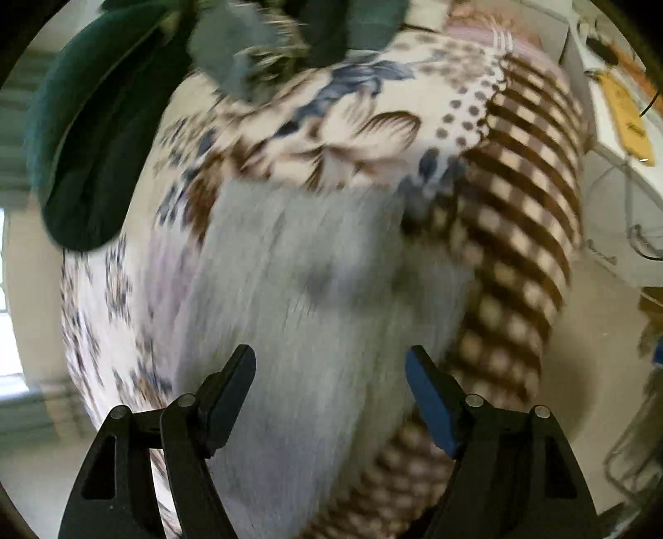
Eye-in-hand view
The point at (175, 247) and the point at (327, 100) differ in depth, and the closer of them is the point at (327, 100).
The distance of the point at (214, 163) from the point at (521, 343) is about 41.0 centimeters.
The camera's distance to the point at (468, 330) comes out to 17.6 centimeters.
